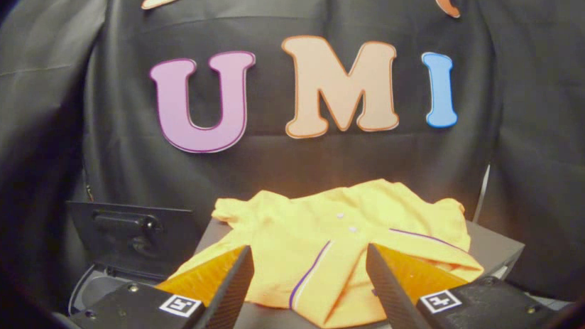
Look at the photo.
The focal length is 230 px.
does the camera sit more than 50 centimeters from pixel (x=463, y=153)
Options: No | Yes
Yes

From the viewpoint of this shot, is pixel (x=291, y=93) under 39 centimeters away?
Options: Yes | No
No

what is distance between pixel (x=299, y=178) and pixel (x=270, y=109)
Options: 10.7 centimeters | 22.3 centimeters | 46.8 centimeters | 97.8 centimeters
22.3 centimeters

What's the z-distance of pixel (x=263, y=51) from the camera?
Options: 95.5 centimeters | 52.1 centimeters
52.1 centimeters

Depth reading at pixel (x=124, y=111)?
Options: 14.8 centimeters | 52.9 centimeters | 7.9 centimeters | 28.0 centimeters
52.9 centimeters

